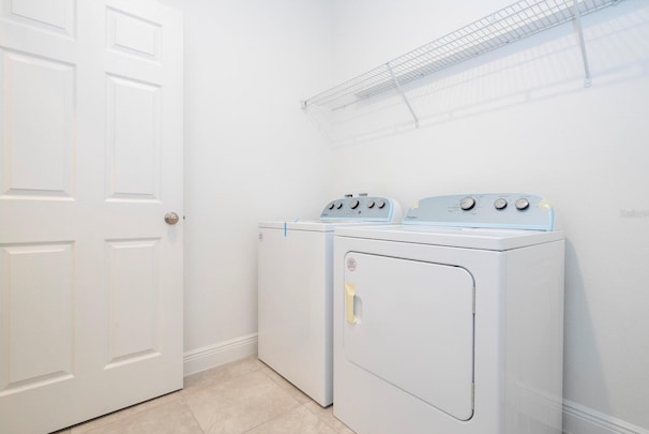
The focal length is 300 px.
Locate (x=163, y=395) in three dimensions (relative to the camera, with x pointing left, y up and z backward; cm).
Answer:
(80, -89, -148)

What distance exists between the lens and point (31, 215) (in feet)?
3.87

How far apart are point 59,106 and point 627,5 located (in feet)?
7.47

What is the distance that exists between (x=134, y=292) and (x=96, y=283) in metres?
0.16

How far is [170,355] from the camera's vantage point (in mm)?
1511

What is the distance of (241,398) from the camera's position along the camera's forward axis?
1.48 m

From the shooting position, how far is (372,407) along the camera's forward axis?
1182 millimetres

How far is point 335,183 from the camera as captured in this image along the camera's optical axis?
2.38m

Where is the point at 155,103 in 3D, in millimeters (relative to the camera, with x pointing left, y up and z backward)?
(838, 564, -1465)

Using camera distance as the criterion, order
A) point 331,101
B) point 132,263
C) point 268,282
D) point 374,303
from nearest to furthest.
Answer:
point 374,303 → point 132,263 → point 268,282 → point 331,101

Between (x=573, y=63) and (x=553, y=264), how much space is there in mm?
842

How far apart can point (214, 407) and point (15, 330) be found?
34.1 inches

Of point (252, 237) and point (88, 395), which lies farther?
point (252, 237)

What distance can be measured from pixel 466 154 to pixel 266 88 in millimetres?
1339

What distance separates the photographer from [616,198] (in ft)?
3.84

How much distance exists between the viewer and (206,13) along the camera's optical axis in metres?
1.75

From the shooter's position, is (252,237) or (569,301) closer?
(569,301)

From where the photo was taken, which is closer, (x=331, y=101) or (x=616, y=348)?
(x=616, y=348)

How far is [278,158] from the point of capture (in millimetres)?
2089

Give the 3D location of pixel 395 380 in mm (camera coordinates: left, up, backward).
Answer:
(-255, -589, -1093)

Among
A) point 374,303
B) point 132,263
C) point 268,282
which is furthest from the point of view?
point 268,282

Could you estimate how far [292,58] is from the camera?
2.16 meters

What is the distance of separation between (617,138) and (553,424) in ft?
3.62
